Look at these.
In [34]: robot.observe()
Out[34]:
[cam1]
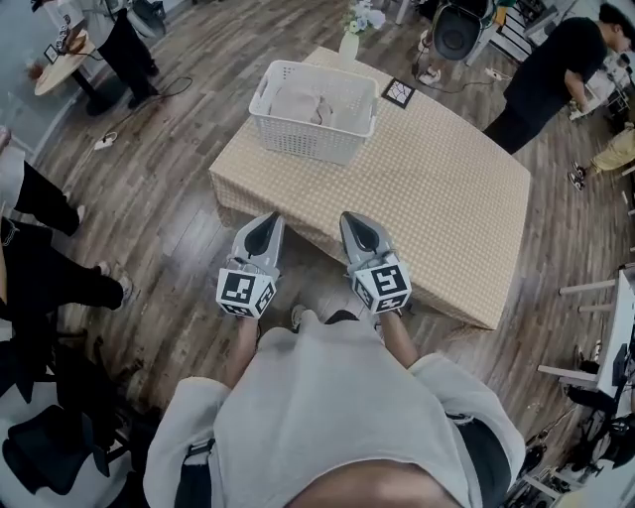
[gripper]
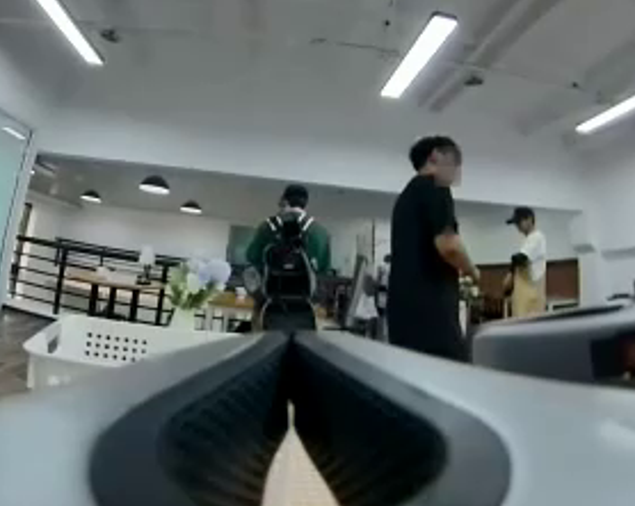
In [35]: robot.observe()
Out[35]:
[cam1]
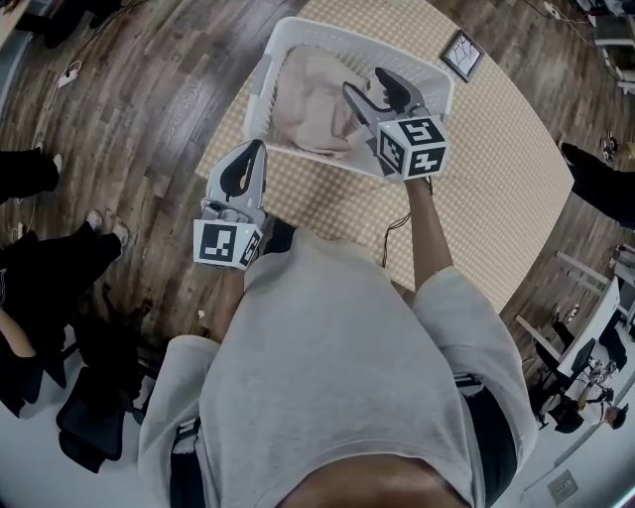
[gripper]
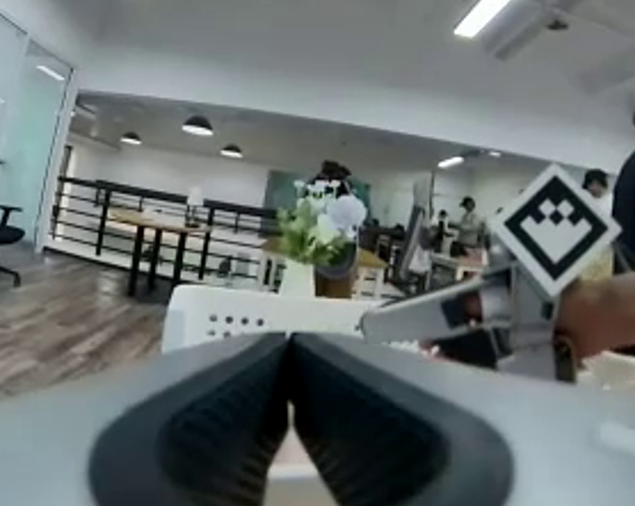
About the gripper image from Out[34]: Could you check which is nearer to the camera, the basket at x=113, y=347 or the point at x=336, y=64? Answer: the basket at x=113, y=347
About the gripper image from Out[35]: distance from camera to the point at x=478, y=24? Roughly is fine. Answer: 2.2 meters
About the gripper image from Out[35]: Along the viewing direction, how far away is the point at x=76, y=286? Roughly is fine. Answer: 2.7 meters
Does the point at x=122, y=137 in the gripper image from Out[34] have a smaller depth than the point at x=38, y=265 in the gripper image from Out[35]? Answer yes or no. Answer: no
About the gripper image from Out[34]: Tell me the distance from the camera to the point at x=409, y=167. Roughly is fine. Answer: 4.2 meters
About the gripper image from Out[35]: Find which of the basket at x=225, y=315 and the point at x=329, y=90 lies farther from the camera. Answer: the point at x=329, y=90
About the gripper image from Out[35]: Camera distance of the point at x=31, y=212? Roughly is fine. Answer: 3.1 meters
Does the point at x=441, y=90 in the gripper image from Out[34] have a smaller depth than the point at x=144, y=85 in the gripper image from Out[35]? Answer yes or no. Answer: no
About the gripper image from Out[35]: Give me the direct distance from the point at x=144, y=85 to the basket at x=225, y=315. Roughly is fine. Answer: 4.0 meters
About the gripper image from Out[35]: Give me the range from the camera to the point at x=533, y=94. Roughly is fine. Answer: 3.7 meters
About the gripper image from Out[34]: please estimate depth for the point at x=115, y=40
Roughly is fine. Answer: 2.1 meters
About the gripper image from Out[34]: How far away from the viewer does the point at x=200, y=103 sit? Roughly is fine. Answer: 3.7 meters
